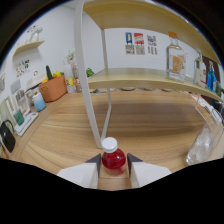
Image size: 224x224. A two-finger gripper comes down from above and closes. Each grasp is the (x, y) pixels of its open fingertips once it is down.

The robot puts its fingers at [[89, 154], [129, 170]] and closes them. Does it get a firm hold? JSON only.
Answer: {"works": true}

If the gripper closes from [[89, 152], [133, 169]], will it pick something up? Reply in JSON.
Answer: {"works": true}

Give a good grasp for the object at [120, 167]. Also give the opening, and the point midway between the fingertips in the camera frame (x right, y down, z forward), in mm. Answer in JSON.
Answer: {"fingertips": [[90, 151], [133, 167]], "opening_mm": 68, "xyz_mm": [-3, 66, 109]}

